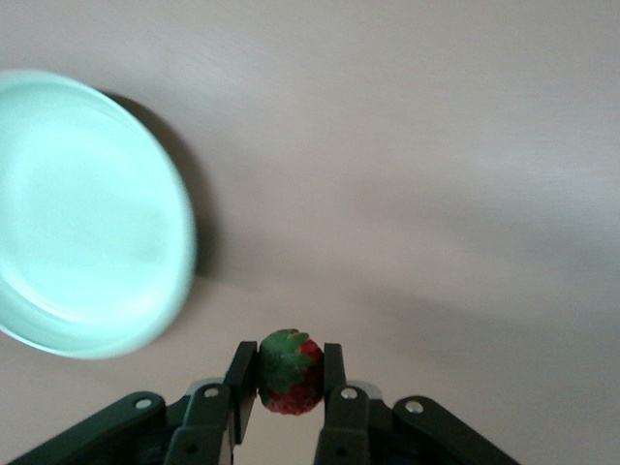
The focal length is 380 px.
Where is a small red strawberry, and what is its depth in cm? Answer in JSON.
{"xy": [289, 356], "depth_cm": 14.4}
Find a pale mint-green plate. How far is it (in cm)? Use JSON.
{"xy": [98, 237], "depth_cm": 27.8}
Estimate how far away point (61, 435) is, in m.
0.095
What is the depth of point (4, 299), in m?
0.286
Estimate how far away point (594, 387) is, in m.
0.268
